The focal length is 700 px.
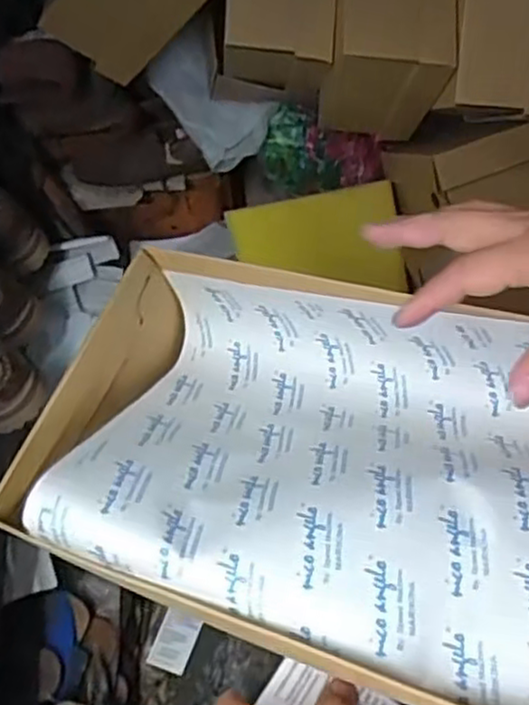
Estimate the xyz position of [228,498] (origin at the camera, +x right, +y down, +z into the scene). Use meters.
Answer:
(-0.019, 0.080, 0.399)

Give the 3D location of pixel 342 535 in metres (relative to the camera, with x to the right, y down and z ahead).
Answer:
(0.041, 0.094, 0.367)

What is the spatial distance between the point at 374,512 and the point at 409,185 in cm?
59.5

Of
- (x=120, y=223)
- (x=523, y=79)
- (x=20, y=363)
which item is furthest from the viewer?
(x=523, y=79)

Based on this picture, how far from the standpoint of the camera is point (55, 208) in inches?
38.03

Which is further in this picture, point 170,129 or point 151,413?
point 170,129

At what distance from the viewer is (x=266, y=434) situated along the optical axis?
45.8 cm

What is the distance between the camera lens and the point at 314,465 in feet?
1.354

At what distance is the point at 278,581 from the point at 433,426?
156mm

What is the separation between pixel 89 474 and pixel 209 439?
0.254 ft

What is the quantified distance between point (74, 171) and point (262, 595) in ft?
2.661

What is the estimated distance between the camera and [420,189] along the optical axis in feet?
2.764

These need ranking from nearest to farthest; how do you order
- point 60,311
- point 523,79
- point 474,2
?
point 60,311
point 474,2
point 523,79

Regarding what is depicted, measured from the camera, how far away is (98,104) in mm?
898

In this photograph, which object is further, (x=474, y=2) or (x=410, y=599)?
(x=474, y=2)

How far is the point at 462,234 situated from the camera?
345 mm

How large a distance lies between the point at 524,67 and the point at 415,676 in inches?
57.12

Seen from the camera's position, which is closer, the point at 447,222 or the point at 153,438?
the point at 447,222

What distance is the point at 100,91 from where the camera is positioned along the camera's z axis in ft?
2.945

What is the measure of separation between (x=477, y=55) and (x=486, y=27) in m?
0.091

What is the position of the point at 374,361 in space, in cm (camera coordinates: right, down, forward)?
(7.7, 0.6, 48.3)

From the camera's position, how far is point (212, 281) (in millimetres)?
497

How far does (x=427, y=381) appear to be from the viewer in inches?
18.48
